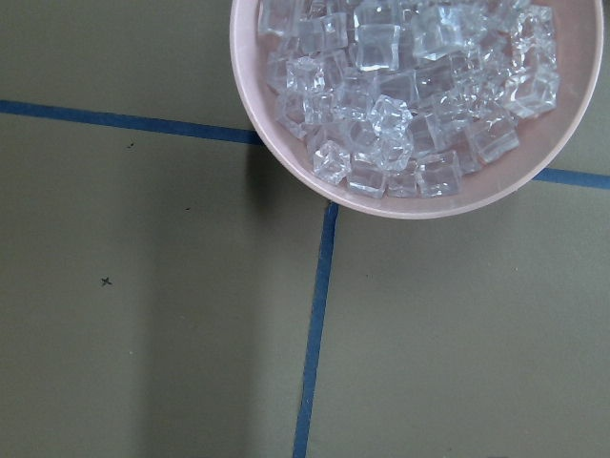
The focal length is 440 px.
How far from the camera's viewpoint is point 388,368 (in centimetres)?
34.1

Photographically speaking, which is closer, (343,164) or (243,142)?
(343,164)

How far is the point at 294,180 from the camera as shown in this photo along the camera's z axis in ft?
1.11

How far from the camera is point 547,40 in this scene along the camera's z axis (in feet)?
0.88

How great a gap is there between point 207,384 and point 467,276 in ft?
0.72

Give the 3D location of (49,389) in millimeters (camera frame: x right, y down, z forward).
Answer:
(-204, 129, 348)

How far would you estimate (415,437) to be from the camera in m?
0.34

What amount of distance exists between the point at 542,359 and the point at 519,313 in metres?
0.04

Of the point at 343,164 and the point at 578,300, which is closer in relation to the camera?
the point at 343,164

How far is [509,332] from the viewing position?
0.34m

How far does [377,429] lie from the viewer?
34.3cm

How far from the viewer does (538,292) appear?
0.34 meters

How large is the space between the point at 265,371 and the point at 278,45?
9.33 inches

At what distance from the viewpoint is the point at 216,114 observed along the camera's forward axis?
0.34 m

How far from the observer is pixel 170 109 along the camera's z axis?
34.0 centimetres

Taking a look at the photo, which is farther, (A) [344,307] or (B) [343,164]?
(A) [344,307]

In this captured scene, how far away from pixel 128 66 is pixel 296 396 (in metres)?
0.29

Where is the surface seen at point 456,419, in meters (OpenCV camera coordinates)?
(0.116, 0.149, 0.341)

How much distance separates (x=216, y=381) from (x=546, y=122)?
29.2cm

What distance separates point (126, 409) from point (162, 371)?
0.139 feet

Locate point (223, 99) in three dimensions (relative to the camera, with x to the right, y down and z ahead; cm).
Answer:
(-6.3, -9.8, 33.8)
